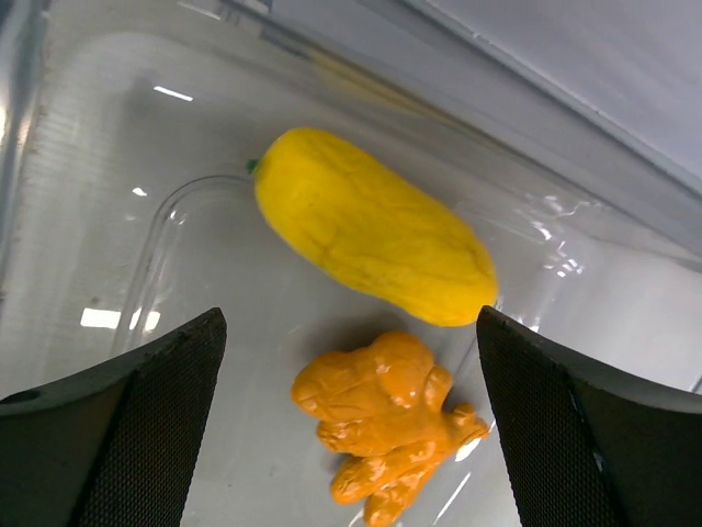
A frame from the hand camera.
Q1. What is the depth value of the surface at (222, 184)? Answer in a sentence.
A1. Measured from the camera, the surface at (222, 184) is 17.6 centimetres away.

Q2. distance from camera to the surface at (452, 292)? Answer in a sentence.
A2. The surface at (452, 292) has a depth from the camera of 17.5 centimetres.

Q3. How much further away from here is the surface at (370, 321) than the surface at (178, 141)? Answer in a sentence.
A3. The additional distance from the camera to the surface at (370, 321), beyond the surface at (178, 141), is 5.5 centimetres.

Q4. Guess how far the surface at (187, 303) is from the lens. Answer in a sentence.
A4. The surface at (187, 303) appears at a camera distance of 18.7 centimetres.

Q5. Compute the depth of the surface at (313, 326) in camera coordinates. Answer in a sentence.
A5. The camera depth at the surface at (313, 326) is 21.1 centimetres.

